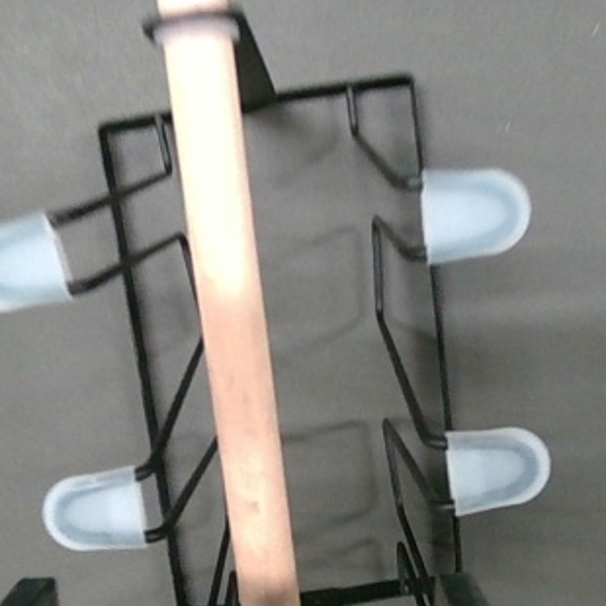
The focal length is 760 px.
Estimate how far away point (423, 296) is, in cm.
33.1
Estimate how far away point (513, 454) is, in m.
0.185
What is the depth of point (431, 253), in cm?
18.1
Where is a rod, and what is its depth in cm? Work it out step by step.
Location: (223, 262)
Endpoints: (207, 374), (273, 366)
Apparent size = sqrt((273 - 207)^2 + (374 - 366)^2) = 66 px
True size: about 1.4 cm
Depth = focal length * true size / apparent size = 760 * 1.4 / 66 = 16.1 cm
